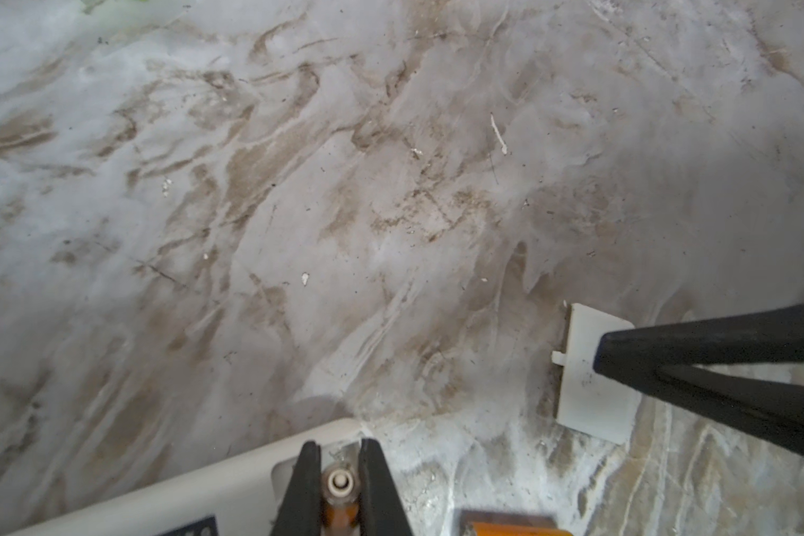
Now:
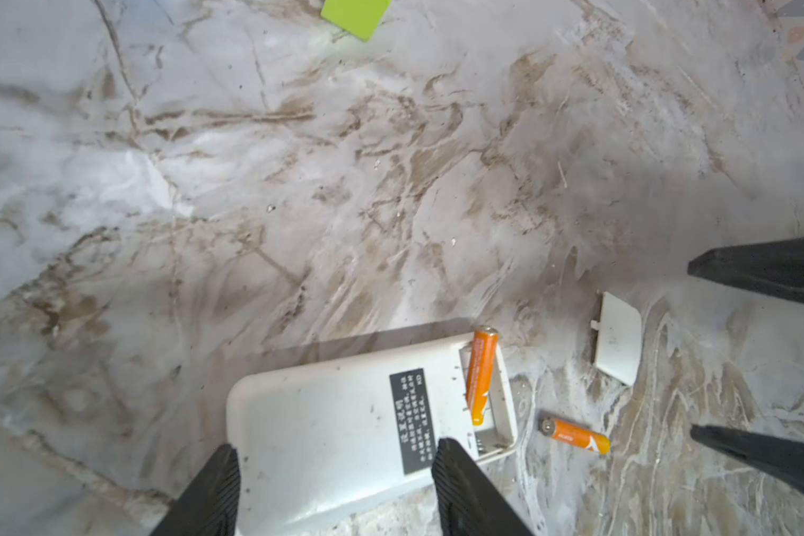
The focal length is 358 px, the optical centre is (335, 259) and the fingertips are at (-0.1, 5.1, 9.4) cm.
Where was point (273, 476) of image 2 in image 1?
out of view
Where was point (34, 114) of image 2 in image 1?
out of view
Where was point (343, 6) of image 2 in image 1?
out of view
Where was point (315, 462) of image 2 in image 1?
out of view
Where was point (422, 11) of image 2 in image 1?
out of view
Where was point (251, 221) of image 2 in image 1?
out of view
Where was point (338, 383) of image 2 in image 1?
out of view
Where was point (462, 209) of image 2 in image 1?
[319, 225]
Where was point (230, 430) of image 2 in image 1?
out of view
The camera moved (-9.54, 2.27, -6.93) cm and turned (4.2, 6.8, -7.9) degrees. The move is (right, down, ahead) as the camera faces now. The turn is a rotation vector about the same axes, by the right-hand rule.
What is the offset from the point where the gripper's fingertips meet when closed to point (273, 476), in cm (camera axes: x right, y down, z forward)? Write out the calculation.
Match in image 1: out of view, so can't triangulate
Depth by eye ≈ 13.0 cm
Right of the camera ≈ -2.2 cm
Down from the camera ≈ 7.3 cm
From the fingertips = (right, down, depth) - fingertips = (-2.2, 7.3, 13.0) - (-0.1, 5.1, 9.4) = (-2.1, 2.2, 3.6) cm
Between the fingers? no
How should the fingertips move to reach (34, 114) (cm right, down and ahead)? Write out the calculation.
Match in image 1: out of view, so can't triangulate
Depth by eye ≈ 14.0 cm
Right of the camera ≈ -11.8 cm
Down from the camera ≈ -5.3 cm
From the fingertips = (right, down, depth) - fingertips = (-11.8, -5.3, 14.0) - (-0.1, 5.1, 9.4) = (-11.7, -10.4, 4.6) cm
Between the fingers? no
